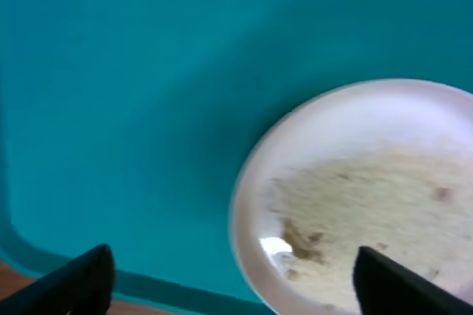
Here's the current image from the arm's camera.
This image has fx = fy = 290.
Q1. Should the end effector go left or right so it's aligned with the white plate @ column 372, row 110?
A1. Confirmed: right.

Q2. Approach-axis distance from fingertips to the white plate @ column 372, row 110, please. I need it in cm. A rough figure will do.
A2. 11 centimetres ahead.

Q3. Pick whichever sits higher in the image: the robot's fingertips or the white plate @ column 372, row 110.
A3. The white plate @ column 372, row 110 is higher in the image.

